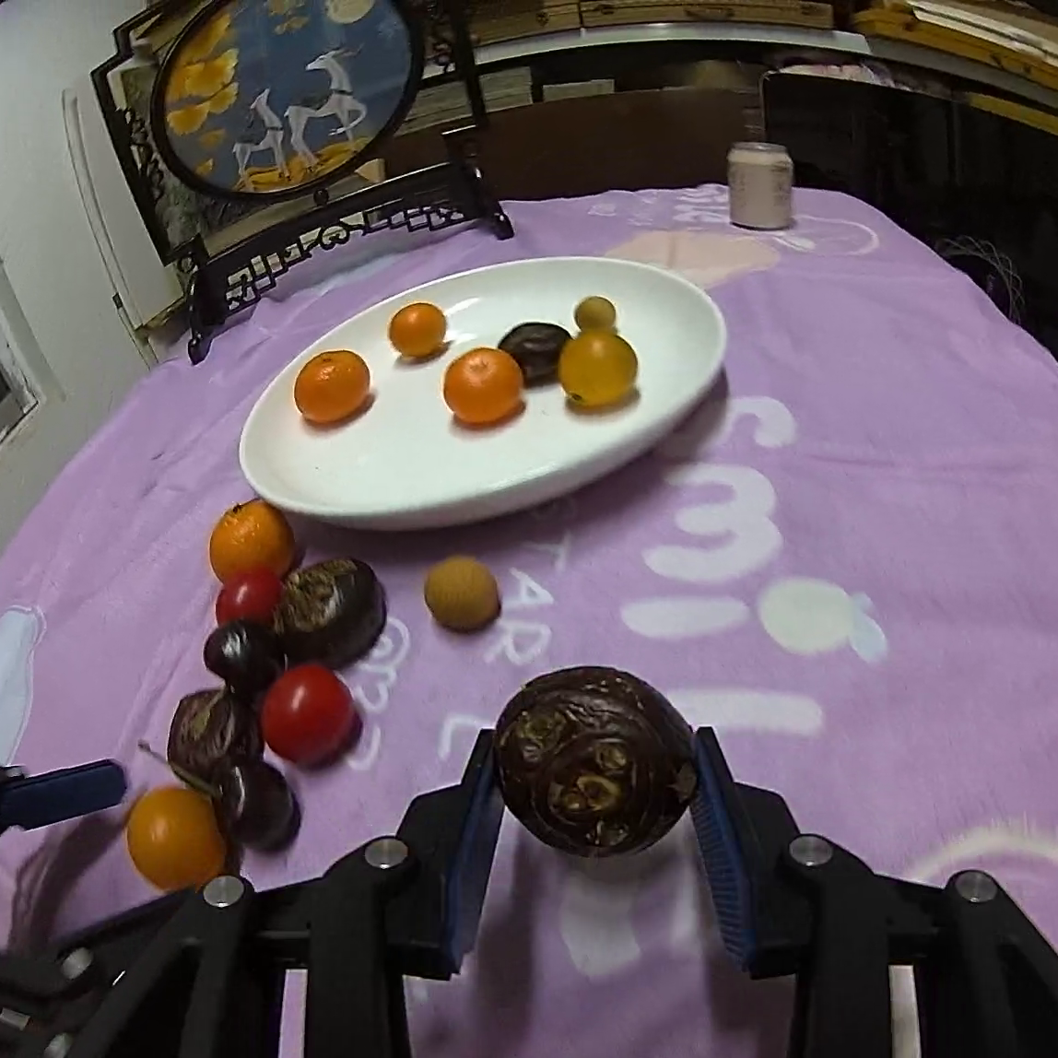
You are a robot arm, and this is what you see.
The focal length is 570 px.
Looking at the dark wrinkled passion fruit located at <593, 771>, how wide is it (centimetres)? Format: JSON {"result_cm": 3.7}
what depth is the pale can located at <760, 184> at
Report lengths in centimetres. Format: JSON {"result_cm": 41.6}
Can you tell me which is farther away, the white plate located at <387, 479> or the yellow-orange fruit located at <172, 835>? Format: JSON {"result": "white plate"}
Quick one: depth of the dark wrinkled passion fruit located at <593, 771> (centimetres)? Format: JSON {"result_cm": 9.6}
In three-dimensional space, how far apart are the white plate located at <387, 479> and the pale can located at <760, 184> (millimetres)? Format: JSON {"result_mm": 456}
